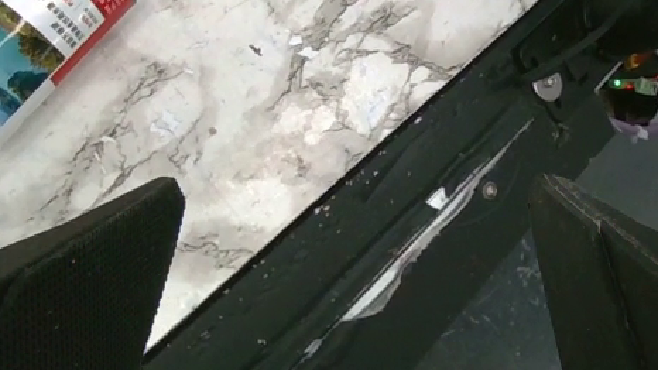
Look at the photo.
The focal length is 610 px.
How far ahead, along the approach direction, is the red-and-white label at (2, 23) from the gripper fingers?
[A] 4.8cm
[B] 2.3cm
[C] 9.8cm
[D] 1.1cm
[C]
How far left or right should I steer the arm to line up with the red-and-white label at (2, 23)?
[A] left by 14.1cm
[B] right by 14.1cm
[A]
